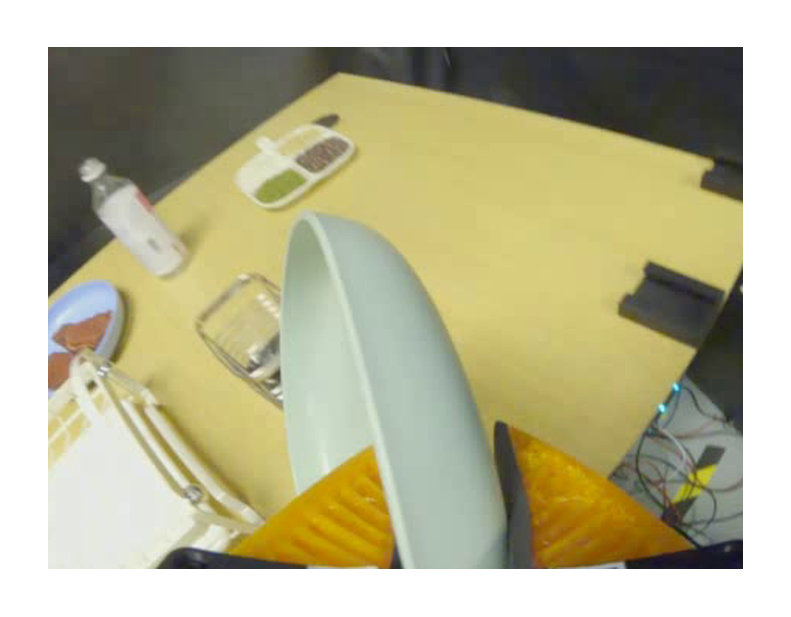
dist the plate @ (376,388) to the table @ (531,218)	44.3 cm
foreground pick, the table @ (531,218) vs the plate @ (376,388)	the plate
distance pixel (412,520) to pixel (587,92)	117.8 cm
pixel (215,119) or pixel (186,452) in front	pixel (186,452)
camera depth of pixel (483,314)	44.4 cm
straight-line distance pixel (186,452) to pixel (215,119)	77.1 cm
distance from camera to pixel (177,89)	82.4 cm
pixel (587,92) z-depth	99.9 cm
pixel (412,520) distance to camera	8.4 cm
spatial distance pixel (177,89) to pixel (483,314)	78.8 cm
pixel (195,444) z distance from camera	45.1 cm
